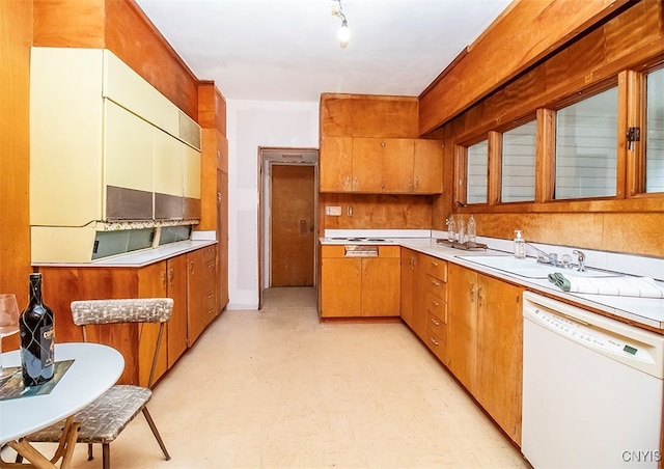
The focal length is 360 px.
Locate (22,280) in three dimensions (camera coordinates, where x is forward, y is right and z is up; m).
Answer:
(2.08, -1.81, -0.27)

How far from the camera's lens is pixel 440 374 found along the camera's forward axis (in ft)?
9.28

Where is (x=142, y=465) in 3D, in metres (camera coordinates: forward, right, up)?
(1.77, -0.94, -1.15)

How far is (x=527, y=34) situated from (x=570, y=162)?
91 centimetres

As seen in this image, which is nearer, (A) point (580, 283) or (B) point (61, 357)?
(B) point (61, 357)

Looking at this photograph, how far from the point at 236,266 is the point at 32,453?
3.68 m

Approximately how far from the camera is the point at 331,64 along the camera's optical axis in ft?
11.4

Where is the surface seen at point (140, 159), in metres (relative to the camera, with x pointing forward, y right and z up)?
(2.56, -1.37, 0.54)

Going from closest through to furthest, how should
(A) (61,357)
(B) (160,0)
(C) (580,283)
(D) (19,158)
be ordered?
(A) (61,357) → (C) (580,283) → (D) (19,158) → (B) (160,0)

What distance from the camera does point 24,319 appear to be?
3.44 ft

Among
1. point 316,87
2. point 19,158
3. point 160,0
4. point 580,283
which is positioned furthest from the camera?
point 316,87

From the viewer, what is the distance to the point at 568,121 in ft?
8.21

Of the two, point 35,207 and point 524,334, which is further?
point 35,207

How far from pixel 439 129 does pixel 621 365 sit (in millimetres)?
3708

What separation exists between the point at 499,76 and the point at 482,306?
1638mm

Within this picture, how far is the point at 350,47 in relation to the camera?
3102mm

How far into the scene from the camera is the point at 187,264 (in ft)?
9.98

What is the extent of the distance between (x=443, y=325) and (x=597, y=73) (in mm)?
1926

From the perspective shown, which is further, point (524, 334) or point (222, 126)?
point (222, 126)

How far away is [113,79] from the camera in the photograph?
2191mm

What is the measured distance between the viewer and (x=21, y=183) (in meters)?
2.06

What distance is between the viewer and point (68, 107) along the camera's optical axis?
2119 millimetres

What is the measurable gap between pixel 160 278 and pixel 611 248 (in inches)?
111
